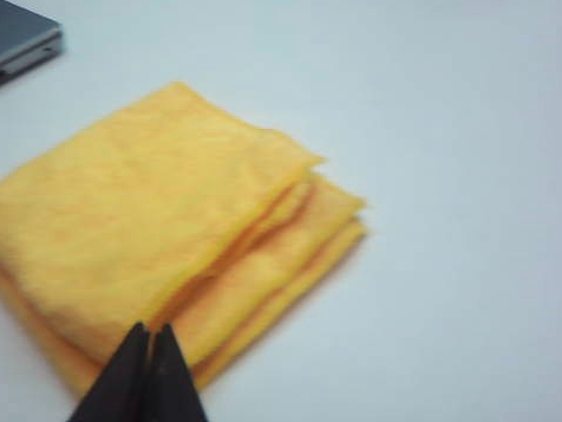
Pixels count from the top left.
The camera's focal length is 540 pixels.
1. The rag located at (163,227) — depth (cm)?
24.4 cm
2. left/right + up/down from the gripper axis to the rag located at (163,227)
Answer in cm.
left 1.2 cm, then down 8.1 cm
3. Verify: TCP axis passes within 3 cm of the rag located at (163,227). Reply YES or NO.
NO
